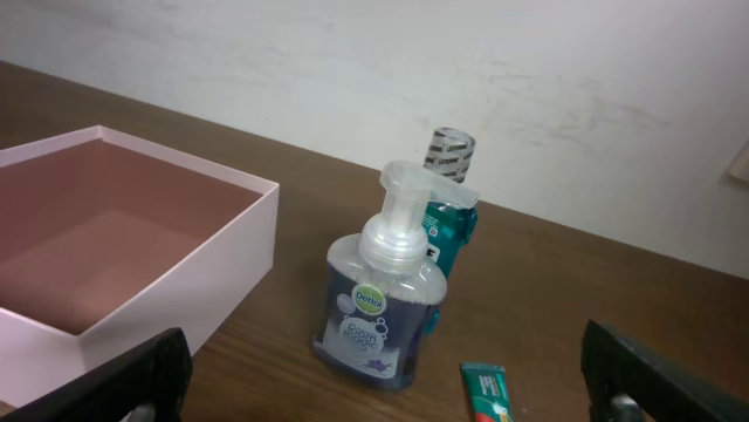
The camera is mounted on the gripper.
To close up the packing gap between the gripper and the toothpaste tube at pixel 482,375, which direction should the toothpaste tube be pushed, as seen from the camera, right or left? left
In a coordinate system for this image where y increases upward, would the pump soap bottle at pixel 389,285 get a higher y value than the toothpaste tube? yes
